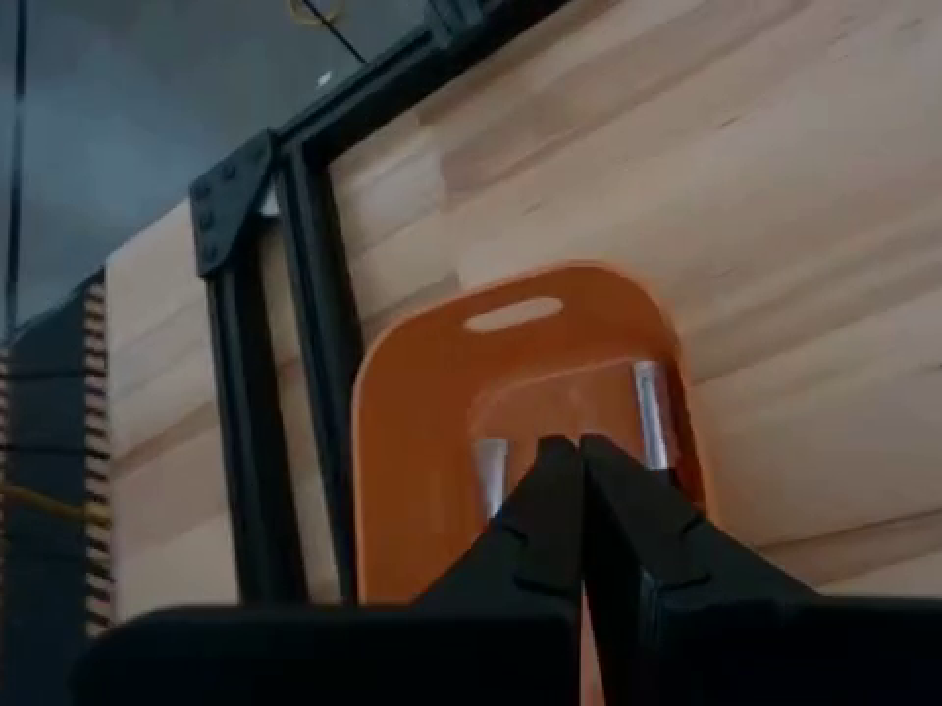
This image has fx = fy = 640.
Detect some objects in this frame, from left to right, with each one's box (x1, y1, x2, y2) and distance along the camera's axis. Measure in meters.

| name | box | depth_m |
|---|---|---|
| black metal frame | [190, 0, 567, 602] | 0.314 |
| orange plastic tray | [353, 263, 710, 602] | 0.237 |
| silver metal cylinder | [473, 439, 510, 518] | 0.243 |
| silver metal cylinder | [632, 361, 675, 471] | 0.219 |

